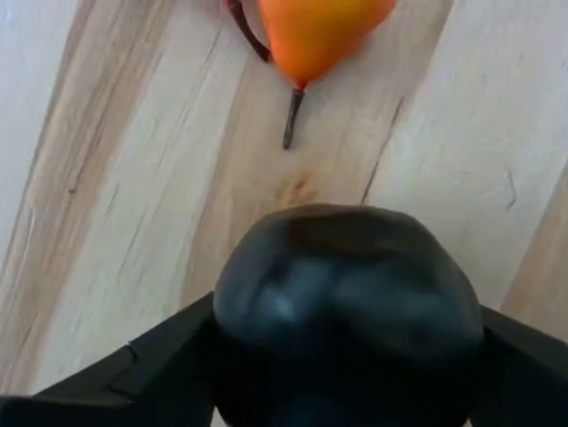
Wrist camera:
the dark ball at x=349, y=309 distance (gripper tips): 3.8 centimeters
